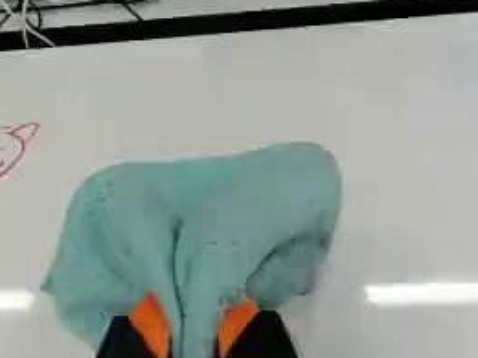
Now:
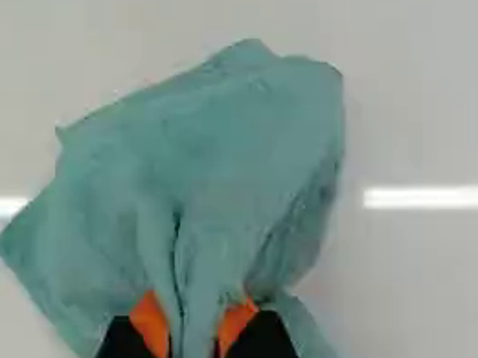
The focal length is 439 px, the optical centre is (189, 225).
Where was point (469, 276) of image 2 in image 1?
out of view
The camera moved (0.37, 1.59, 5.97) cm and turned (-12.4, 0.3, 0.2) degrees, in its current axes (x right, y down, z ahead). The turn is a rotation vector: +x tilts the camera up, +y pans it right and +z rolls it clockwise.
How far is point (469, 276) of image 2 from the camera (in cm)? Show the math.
In image 1: out of view, so can't triangulate
Depth ≈ 21.5 cm
